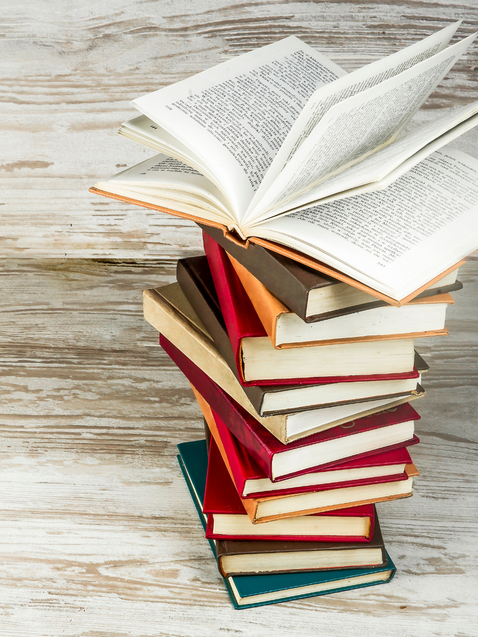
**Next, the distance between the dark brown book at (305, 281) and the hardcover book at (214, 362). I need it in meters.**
About 0.163 meters.

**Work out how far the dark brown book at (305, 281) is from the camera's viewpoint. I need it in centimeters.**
About 61.7 centimeters.

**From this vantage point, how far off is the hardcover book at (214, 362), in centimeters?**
About 75.5 centimeters.

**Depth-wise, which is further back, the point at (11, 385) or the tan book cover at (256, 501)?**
The point at (11, 385).

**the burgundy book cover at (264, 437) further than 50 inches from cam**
No.

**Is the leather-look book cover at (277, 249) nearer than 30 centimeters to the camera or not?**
No.

